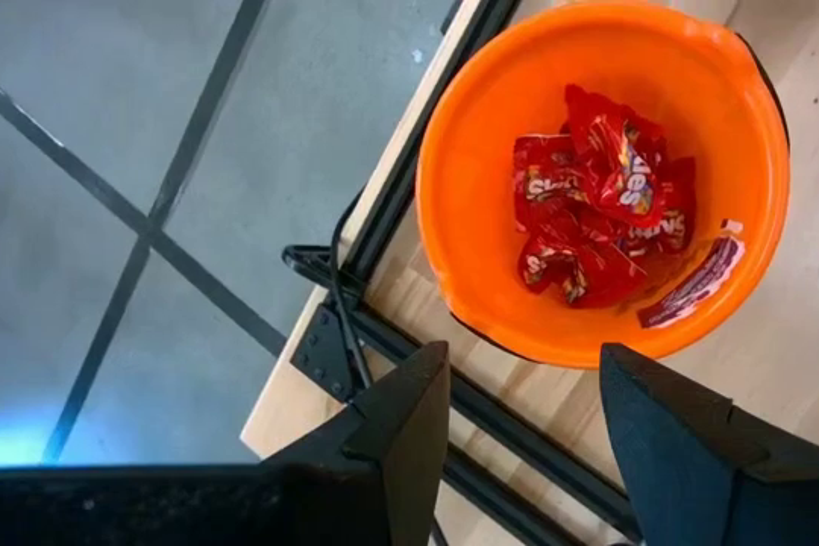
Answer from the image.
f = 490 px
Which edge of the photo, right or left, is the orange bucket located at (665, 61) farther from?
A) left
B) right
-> A)
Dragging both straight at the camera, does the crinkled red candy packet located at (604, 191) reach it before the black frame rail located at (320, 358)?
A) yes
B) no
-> A)
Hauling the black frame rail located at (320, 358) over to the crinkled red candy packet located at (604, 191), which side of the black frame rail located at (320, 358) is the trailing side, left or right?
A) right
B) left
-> B)
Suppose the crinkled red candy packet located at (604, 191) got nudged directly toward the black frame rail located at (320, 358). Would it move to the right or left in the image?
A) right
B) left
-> B)
